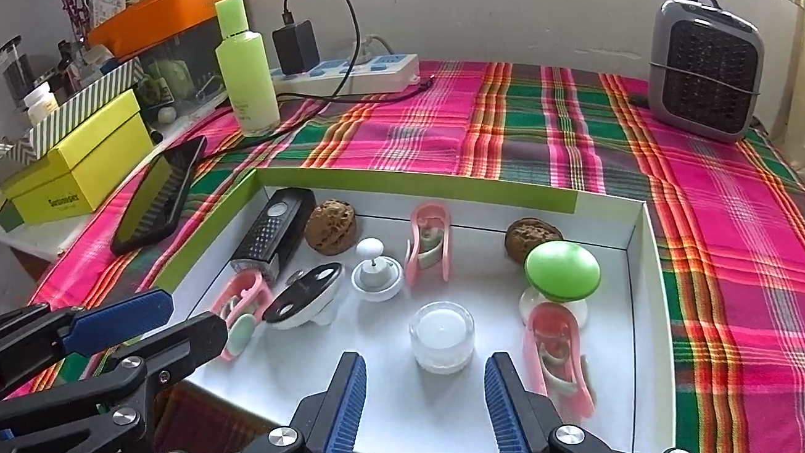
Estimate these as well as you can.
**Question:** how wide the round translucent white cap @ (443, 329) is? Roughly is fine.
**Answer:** Approximately 26 mm.

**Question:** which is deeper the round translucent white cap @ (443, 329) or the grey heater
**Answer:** The grey heater is further away.

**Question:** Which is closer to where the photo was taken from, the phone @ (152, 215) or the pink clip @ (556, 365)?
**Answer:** The pink clip sits closer.

